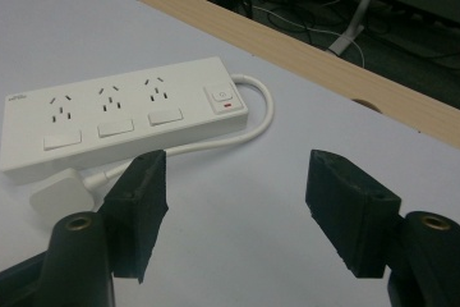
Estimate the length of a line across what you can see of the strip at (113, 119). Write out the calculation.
Real size ≈ 21.0 cm
Edge pixels: (2, 142), (239, 94)
Size in pixels = sqrt((239 - 2)^2 + (142 - 94)^2) = 242 px
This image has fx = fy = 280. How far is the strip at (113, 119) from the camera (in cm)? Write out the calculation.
Depth = focal length * real size / size in pixels = 280 * 21.0 / 242 = 24.3 cm
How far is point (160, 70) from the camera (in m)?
0.29
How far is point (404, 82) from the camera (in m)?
1.27
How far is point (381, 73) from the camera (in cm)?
130.2
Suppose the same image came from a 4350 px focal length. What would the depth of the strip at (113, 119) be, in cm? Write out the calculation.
Depth = focal length * real size / size in pixels = 4350 * 21.0 / 242 = 377.5 cm
